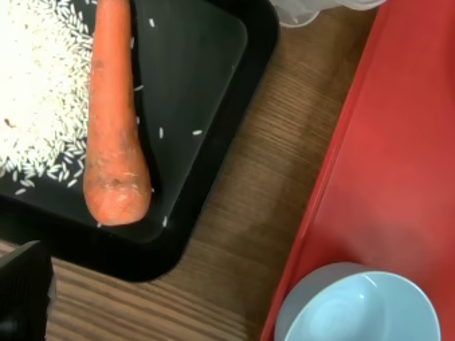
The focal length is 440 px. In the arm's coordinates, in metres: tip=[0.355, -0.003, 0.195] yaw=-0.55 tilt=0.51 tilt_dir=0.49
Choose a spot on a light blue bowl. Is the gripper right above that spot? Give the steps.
Light blue bowl: at (357, 309)
Spot straight below the gripper: (182, 153)
Error right in the image ≈ 0.131 m
Error up in the image ≈ -0.122 m
Image right, in the arm's axes = (cos(yaw), sin(yaw)) = (cos(-0.55), sin(-0.55)) = (0.853, -0.523)
Image up, in the arm's axes = (-sin(yaw), cos(yaw)) = (0.523, 0.853)
Move = error right * image right + error up * image up = 0.131 * (0.853, -0.523) + (-0.122) * (0.523, 0.853) = (0.048, -0.173) m
New position = tip + move = (0.355, -0.003) + (0.048, -0.173) = (0.403, -0.176) m
Distance to move = sqrt(0.048^2 + (-0.173)^2) = 0.180 m
Lined up (within 0.02 m)? 0.180 >= 0.02, so no
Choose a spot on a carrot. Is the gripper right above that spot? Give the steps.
Carrot: at (116, 168)
Spot straight below the gripper: (182, 153)
Error right in the image ≈ -0.041 m
Error up in the image ≈ -0.004 m
Image right, in the arm's axes = (cos(yaw), sin(yaw)) = (cos(-0.55), sin(-0.55)) = (0.853, -0.523)
Image up, in the arm's axes = (-sin(yaw), cos(yaw)) = (0.523, 0.853)
Move = error right * image right + error up * image up = -0.041 * (0.853, -0.523) + (-0.004) * (0.523, 0.853) = (-0.037, 0.018) m
New position = tip + move = (0.355, -0.003) + (-0.037, 0.018) = (0.318, 0.015) m
Distance to move = sqrt((-0.037)^2 + 0.018^2) = 0.041 m
Lined up (within 0.02 m)? 0.041 >= 0.02, so no
